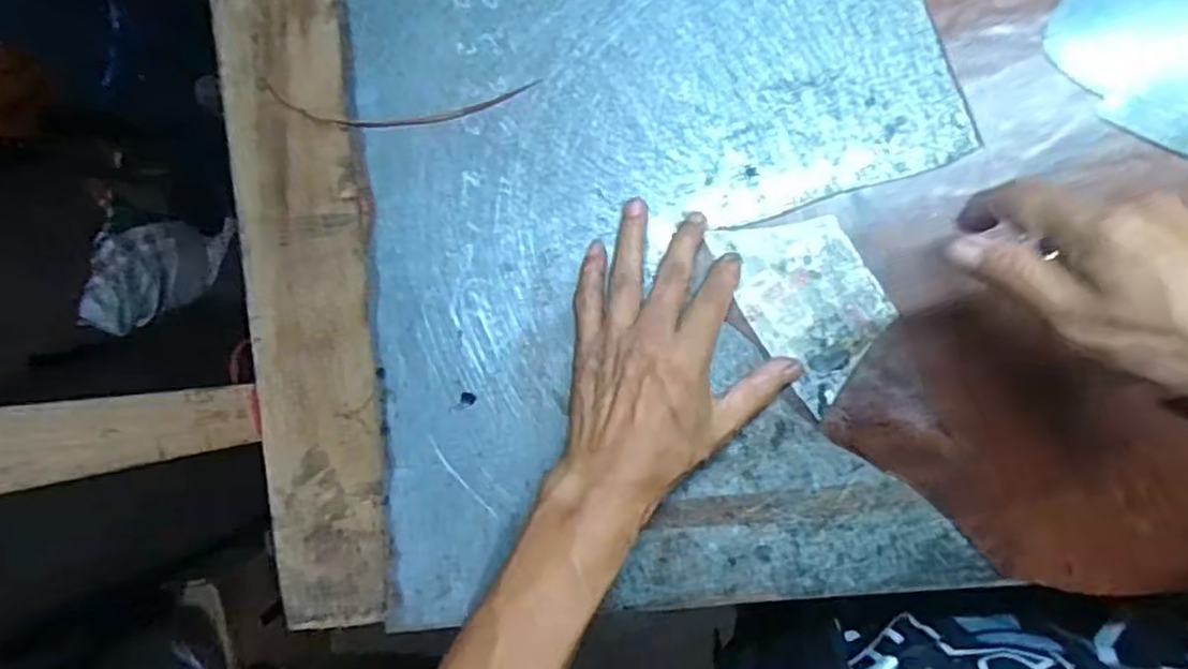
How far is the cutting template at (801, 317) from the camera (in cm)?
42.1
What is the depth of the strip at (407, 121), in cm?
46.2
